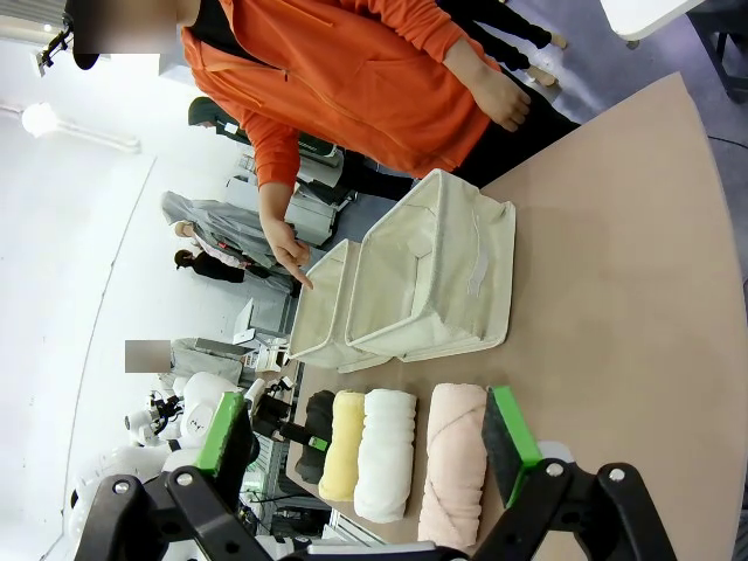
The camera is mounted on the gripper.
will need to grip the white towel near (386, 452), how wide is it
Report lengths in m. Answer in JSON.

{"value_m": 0.083}

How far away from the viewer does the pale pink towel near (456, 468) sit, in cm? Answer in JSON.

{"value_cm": 46.7}

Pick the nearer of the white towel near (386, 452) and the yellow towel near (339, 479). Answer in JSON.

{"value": "white towel"}

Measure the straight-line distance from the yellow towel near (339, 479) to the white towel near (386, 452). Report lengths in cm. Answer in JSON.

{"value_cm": 17.3}

